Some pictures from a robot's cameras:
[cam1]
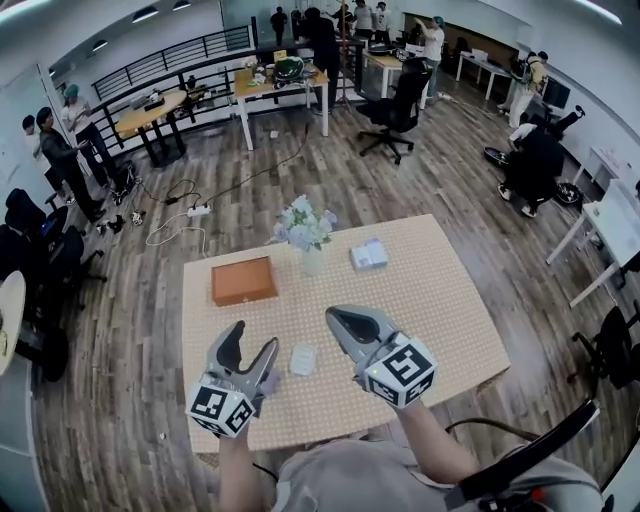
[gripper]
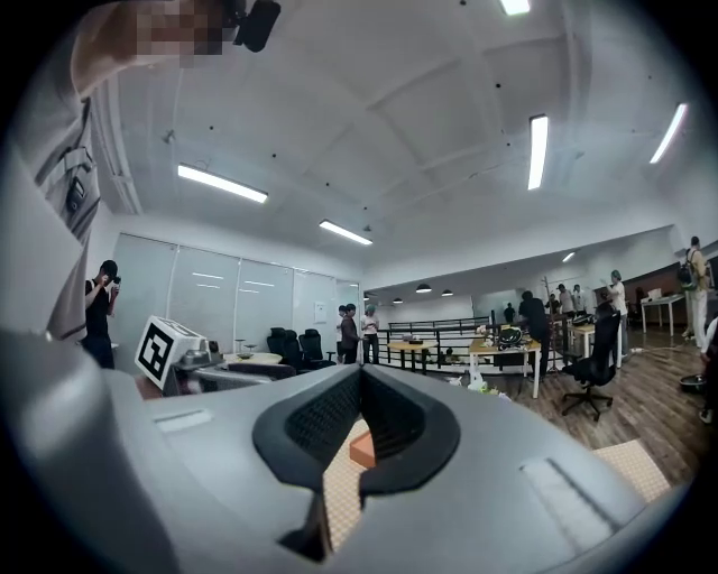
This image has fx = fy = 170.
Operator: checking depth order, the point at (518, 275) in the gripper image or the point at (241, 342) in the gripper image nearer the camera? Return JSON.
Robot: {"estimate": "point at (241, 342) in the gripper image"}
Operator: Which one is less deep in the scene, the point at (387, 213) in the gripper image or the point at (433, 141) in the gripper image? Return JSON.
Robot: {"estimate": "point at (433, 141) in the gripper image"}
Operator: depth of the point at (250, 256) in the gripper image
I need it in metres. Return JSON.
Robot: {"estimate_m": 2.93}
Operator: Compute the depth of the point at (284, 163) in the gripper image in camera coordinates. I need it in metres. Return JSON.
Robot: {"estimate_m": 2.36}
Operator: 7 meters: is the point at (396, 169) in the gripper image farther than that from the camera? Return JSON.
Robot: {"estimate": false}
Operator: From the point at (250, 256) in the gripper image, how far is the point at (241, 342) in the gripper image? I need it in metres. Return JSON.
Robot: {"estimate_m": 1.62}
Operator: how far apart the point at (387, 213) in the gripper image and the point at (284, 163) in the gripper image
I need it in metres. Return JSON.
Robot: {"estimate_m": 2.51}
